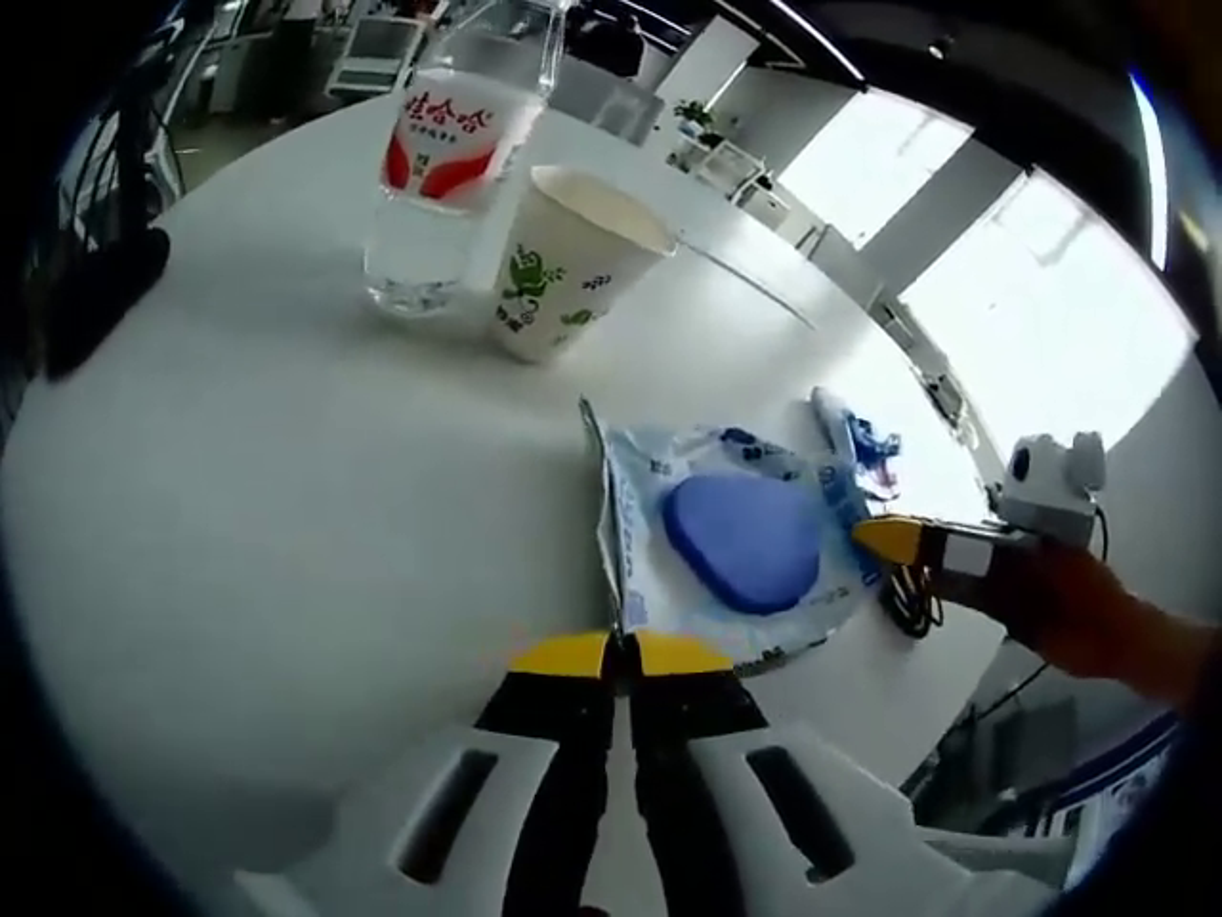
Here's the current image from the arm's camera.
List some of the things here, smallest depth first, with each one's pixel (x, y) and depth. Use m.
- white paper cup: [575, 241]; 0.137 m
- green potted plant: [694, 111]; 2.501 m

